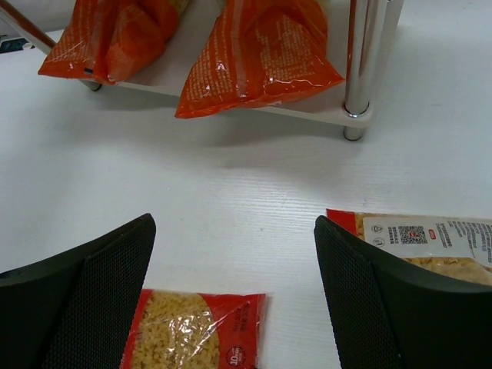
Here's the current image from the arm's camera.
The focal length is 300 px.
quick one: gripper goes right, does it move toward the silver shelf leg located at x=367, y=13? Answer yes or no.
yes

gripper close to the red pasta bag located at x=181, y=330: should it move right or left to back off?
right

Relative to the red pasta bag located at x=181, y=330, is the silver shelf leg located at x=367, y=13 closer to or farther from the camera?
closer

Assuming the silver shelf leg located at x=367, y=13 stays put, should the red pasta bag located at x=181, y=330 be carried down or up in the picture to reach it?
up

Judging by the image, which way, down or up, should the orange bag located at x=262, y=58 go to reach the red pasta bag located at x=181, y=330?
down

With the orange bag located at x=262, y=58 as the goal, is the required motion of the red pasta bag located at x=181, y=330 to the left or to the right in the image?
right

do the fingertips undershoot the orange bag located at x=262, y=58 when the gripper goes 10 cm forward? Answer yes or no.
yes

